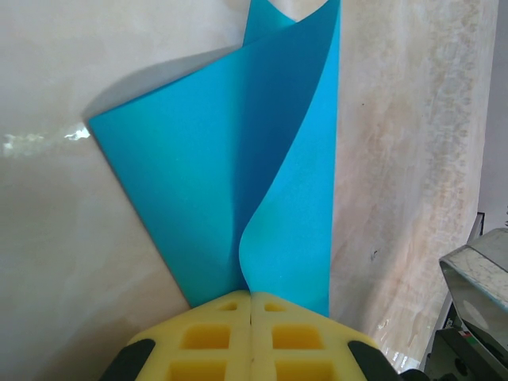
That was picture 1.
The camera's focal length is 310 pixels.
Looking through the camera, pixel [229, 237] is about 8 centimetres away.
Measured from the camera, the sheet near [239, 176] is 8 centimetres away.
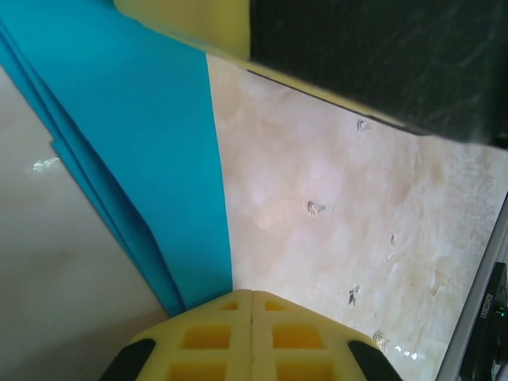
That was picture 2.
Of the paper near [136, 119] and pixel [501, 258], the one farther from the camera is pixel [501, 258].
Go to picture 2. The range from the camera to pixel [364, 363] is 6 centimetres.
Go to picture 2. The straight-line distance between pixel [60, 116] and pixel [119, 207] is 2 centimetres.
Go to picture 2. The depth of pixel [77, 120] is 6 centimetres.
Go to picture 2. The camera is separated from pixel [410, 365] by 20 centimetres.
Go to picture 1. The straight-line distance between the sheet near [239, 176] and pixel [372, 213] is 12 centimetres.
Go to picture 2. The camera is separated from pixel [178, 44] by 8 centimetres.
